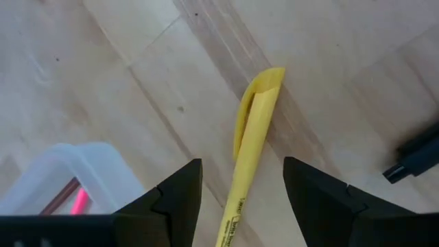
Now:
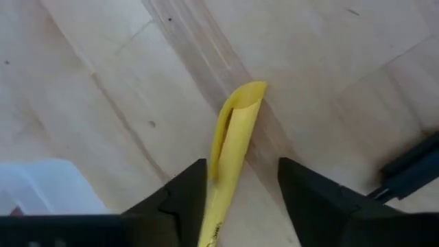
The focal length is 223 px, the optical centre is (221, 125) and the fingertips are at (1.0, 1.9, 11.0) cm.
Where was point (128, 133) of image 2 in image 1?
[160, 118]
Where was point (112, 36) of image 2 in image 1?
[145, 31]
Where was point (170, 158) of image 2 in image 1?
[197, 140]
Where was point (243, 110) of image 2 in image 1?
[262, 94]
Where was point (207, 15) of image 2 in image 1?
[228, 9]
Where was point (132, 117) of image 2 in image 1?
[163, 105]
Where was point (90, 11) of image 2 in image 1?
[126, 11]
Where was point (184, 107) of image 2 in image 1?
[209, 93]
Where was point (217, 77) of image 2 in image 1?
[238, 65]
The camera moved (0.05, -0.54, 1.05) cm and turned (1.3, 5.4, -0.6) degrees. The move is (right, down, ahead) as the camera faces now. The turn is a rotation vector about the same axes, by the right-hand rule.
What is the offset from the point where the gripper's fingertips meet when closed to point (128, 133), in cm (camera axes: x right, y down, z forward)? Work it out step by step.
In image 1: (160, 118)
Lens distortion: small
With the camera's turn undone = (160, 118) rotated by (-1.3, -5.4, 0.6) degrees = (137, 122)
Shift in y = 122 − 133 = -11 px
Pixels from centre = 122 − 125 = -3 px
Depth = (focal length × move down − pixels from centre × move ahead) / shift = (223 × (-0.54) − (-3) × 1.05) / (-11) = (-120.42 − (-3.15)) / (-11) = -117.27 / (-11) = 10.7 cm
Right of the camera = (x − centre x) × depth / focal length = (128 − 221) × 10.7 / 223 = -4.5 cm
Down from the camera = (y − centre y) × depth / focal length = (133 − 125) × 10.7 / 223 = 0.4 cm
From the fingertips = (right, down, depth) − fingertips = (-4.5, 0.4, 10.7) − (1.0, 1.9, 11.0) = (-5.5, -1.5, -0.3) cm
Would the fingertips close on that exact spot? no
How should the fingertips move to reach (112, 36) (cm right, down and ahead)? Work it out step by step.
In image 1: (145, 31)
Lens distortion: small
With the camera's turn undone = (145, 31) rotated by (-1.3, -5.4, 0.6) degrees = (123, 33)
Shift in x = 123 − 112 = 11 px
Pixels from centre = 123 − 221 = -98 px
Depth = (focal length × move right − pixels from centre × move ahead) / shift = (223 × 0.05 − (-98) × 1.05) / 11 = (11.15 − (-102.9)) / 11 = 114.05 / 11 = 10.4 cm
Right of the camera = (x − centre x) × depth / focal length = (112 − 221) × 10.4 / 223 = -5.1 cm
Down from the camera = (y − centre y) × depth / focal length = (36 − 125) × 10.4 / 223 = -4.2 cm
From the fingertips = (right, down, depth) − fingertips = (-5.1, -4.2, 10.4) − (1.0, 1.9, 11.0) = (-6.1, -6.1, -0.6) cm
Would the fingertips close on that exact spot? no
